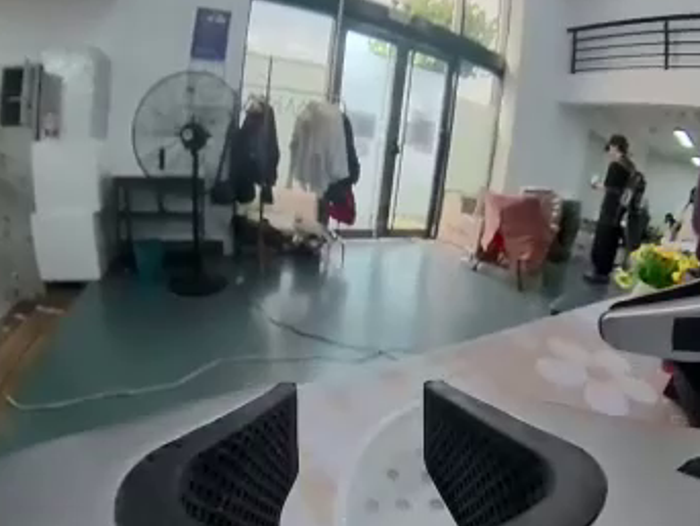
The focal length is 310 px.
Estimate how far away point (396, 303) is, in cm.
215.7
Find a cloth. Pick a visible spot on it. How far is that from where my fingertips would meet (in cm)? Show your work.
Where the fingertips would meet: at (378, 375), depth ≈ 11.0 cm
Cloth: at (320, 160), depth ≈ 266.6 cm
Forward = object depth - fingertip depth = 266.6 - 11.0 = 255.6 cm
Right of the fingertips ≈ -33.1 cm
Down from the fingertips ≈ -68.8 cm
Distance = √(forward² + right² + down²) = √(255.6² + (-33.1)² + (-68.8)²) = 266.8 cm
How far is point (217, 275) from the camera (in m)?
2.18
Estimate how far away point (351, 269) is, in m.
2.72
